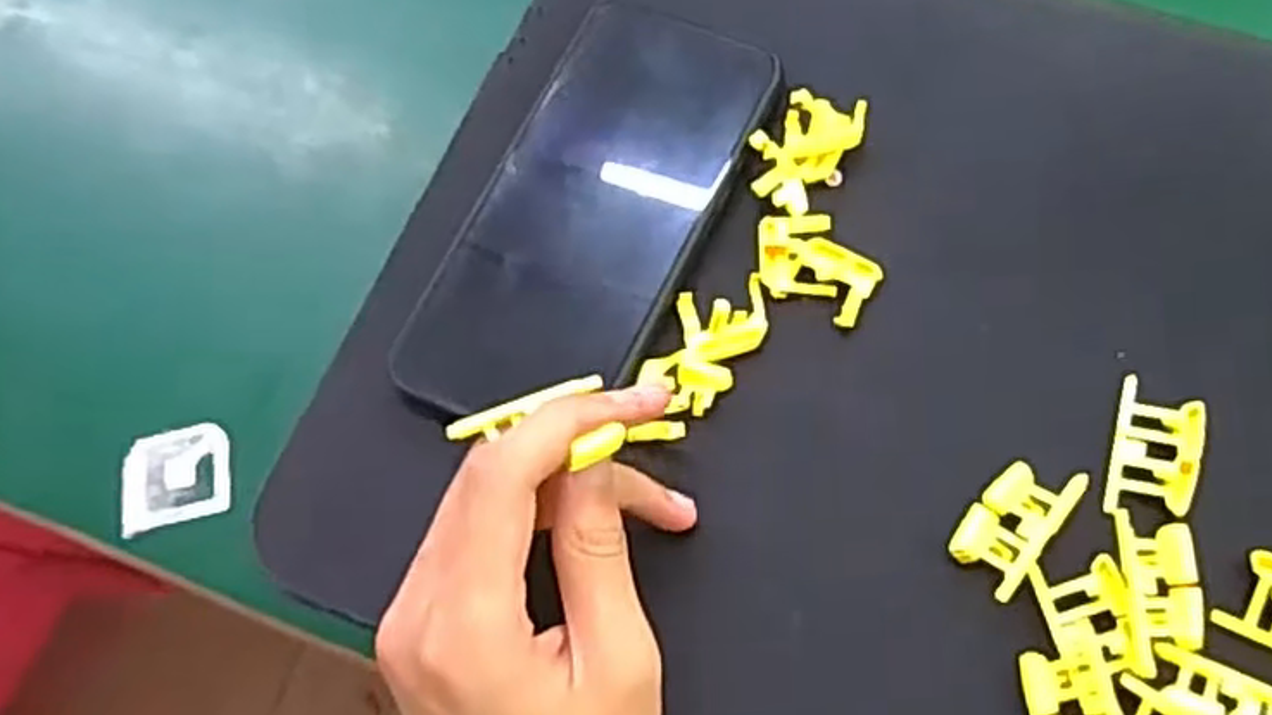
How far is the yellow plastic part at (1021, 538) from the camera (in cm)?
34.0
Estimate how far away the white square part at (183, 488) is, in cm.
38.2
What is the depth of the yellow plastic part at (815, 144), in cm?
39.2
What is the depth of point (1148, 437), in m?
0.345
